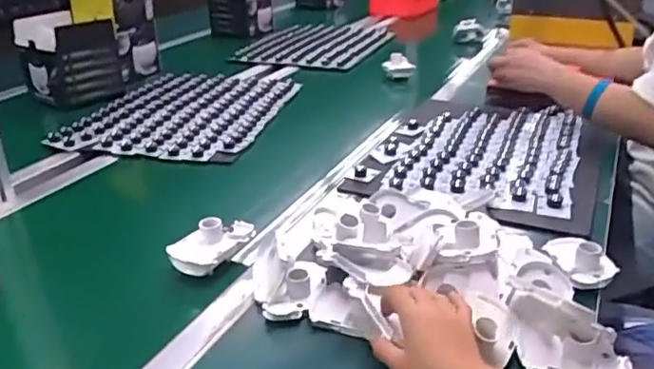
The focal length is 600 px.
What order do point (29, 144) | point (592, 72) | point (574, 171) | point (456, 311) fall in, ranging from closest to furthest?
1. point (456, 311)
2. point (574, 171)
3. point (592, 72)
4. point (29, 144)

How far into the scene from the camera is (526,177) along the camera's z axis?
2.892 feet

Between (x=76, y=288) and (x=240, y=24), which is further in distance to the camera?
(x=240, y=24)

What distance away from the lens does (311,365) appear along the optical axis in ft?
1.964

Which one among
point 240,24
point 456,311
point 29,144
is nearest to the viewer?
point 456,311

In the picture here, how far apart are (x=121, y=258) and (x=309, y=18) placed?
1.331 meters

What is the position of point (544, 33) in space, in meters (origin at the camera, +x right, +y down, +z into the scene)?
(0.527, -0.366, 1.457)

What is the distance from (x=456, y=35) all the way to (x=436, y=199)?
2.708 ft

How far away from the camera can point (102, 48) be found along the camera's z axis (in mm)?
1261

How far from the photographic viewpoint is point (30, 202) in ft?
3.010

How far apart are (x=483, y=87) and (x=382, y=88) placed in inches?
10.47

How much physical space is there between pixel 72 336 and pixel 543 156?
32.60 inches

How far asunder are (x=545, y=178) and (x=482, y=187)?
0.382ft

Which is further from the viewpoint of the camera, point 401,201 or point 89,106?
point 89,106

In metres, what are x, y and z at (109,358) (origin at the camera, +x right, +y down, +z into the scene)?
(-0.376, 0.300, 1.039)

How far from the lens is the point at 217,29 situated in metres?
1.834

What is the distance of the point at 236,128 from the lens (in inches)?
43.06

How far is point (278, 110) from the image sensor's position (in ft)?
3.988

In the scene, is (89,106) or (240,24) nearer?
(89,106)

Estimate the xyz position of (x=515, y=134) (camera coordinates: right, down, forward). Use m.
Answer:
(0.326, -0.086, 1.036)

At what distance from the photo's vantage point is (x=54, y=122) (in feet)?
4.274

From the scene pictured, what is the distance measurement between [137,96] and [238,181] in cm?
39.1

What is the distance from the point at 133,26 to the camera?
137.7 cm
